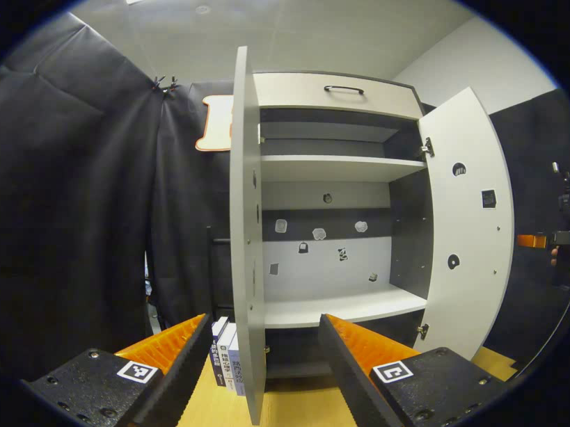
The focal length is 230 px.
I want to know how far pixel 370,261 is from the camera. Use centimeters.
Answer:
74.5
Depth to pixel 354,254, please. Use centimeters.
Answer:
74.3
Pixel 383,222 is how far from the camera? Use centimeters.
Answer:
75.4
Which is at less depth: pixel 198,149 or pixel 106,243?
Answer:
pixel 106,243
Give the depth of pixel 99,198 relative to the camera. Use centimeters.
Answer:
45.7
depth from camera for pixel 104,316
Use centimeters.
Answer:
40.1
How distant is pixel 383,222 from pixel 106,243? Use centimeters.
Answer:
90.7
